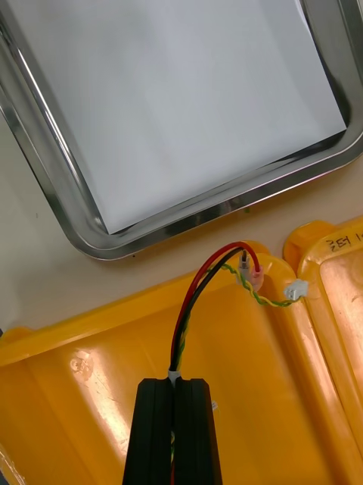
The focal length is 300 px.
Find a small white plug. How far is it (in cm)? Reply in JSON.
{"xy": [299, 289], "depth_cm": 19.5}
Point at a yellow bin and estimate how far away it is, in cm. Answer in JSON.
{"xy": [72, 402], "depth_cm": 32.7}
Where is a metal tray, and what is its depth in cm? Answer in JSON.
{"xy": [26, 100], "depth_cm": 24.2}
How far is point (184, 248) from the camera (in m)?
0.274
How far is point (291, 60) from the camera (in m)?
0.224
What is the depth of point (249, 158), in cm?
24.5
